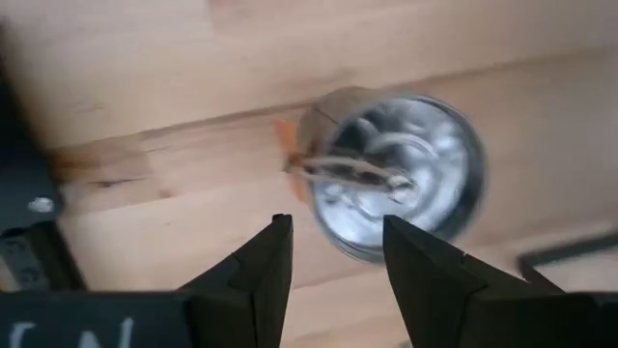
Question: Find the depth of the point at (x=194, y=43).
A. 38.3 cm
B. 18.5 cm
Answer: B. 18.5 cm

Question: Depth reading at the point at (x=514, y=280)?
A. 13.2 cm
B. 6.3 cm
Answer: B. 6.3 cm

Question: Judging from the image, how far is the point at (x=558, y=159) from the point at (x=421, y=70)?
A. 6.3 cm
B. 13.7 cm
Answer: B. 13.7 cm

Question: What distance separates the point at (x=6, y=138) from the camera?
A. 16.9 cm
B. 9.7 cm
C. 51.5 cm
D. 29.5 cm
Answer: A. 16.9 cm

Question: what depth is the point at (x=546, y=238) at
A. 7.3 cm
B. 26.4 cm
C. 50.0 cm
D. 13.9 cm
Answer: B. 26.4 cm

